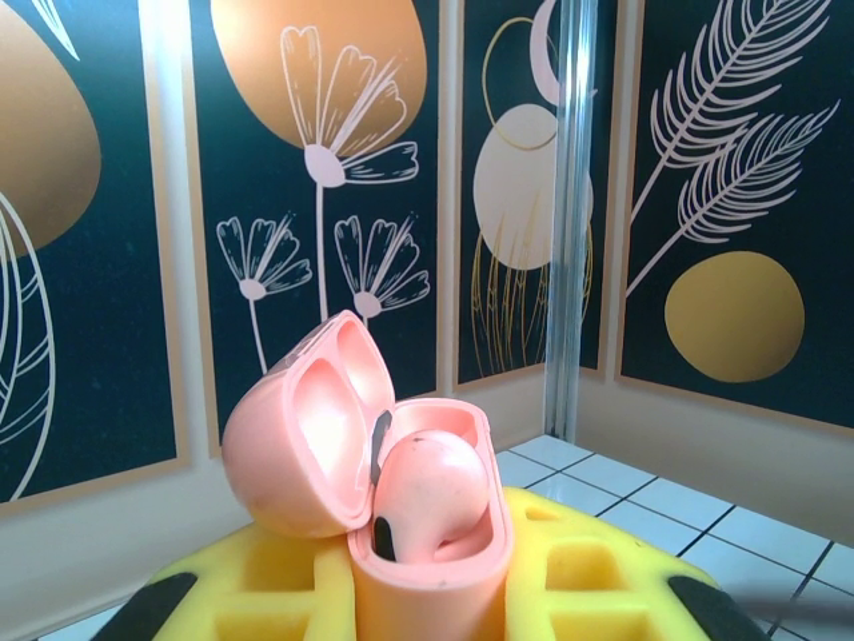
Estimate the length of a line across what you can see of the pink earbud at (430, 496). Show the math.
Real size ≈ 1.5 cm
Edge pixels: (374, 496), (487, 496)
Apparent size = 487 − 374 = 113 px
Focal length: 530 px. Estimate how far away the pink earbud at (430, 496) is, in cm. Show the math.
Depth = focal length × real size ÷ apparent size = 530 × 1.5 ÷ 113 = 7.0 cm
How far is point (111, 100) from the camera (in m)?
0.453
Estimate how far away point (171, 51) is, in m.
0.477
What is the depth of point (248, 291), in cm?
55.7
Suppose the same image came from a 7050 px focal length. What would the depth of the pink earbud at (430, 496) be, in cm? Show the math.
Depth = focal length × real size ÷ apparent size = 7050 × 1.5 ÷ 113 = 93.6 cm
